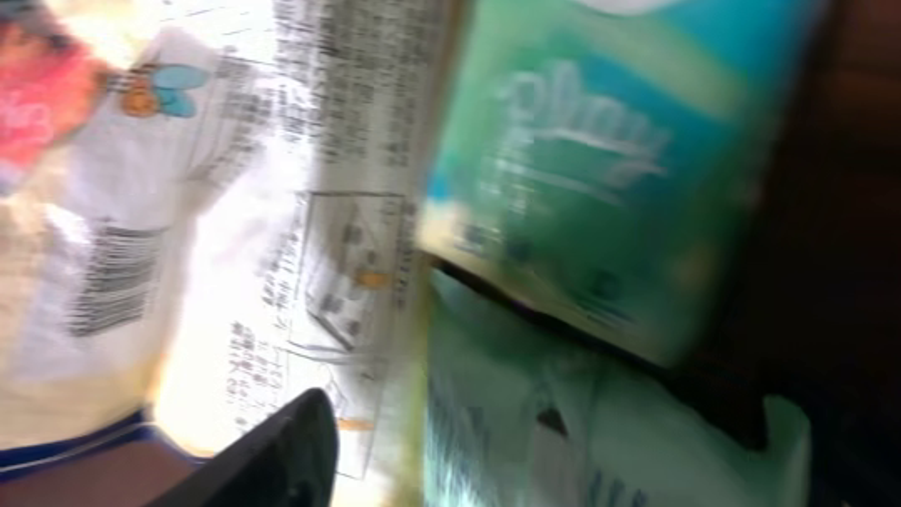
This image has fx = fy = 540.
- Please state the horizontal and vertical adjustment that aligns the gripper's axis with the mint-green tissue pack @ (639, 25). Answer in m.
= right by 0.015 and up by 0.065
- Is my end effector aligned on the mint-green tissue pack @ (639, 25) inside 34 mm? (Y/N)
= N
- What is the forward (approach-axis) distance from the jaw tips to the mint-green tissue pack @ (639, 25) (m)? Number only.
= 0.006
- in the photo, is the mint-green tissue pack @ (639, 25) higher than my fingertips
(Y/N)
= Y
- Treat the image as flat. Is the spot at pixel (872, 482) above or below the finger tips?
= below
